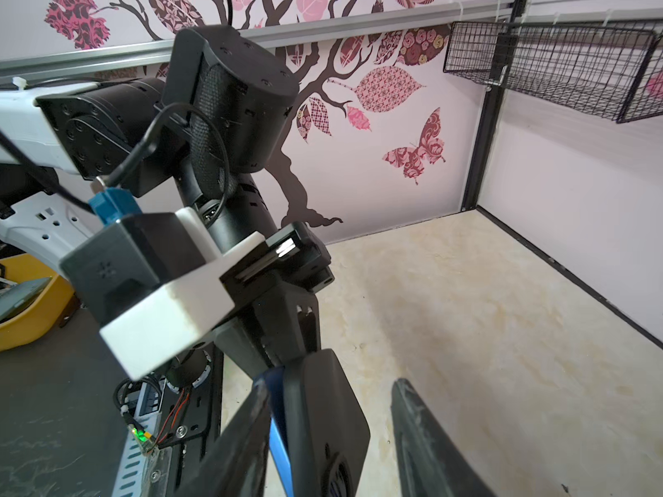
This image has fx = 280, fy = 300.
Input: What is the distance between the camera and pixel column 392, row 278? A rough figure will do.
Output: 623 mm
Input: What is the distance between the camera and pixel column 407, row 312? A rough figure will do.
Output: 554 mm
Input: What is the distance between the camera and pixel column 272, row 324? A rough figure will do.
Output: 158 mm
Input: What is the distance between the camera and pixel column 184, row 302? A rough figure will do.
Output: 91 mm
